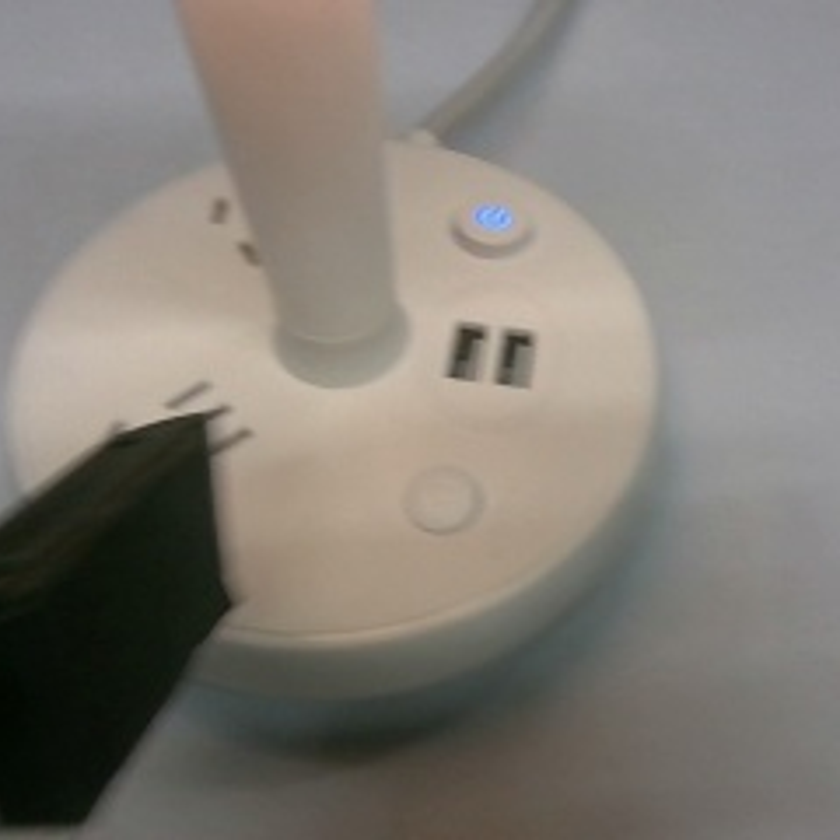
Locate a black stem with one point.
Can't see any black stem
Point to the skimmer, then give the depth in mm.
Not in frame
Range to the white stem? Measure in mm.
Roughly 101 mm
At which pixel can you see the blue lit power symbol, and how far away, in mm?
<491, 222>, 155 mm
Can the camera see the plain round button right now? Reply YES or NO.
YES
